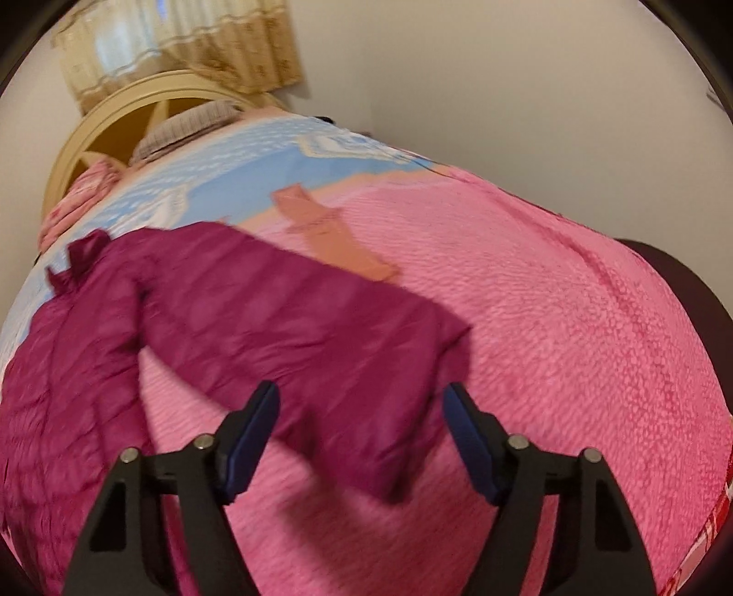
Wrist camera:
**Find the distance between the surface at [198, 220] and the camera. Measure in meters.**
0.376 meters

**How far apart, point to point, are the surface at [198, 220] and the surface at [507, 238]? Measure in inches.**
17.0 inches

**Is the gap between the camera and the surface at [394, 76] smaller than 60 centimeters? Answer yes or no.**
no

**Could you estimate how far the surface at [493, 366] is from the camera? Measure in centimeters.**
17.3 centimeters

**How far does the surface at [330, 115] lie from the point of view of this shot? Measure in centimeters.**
157.7 centimeters

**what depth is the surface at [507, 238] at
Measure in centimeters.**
26.5 centimeters

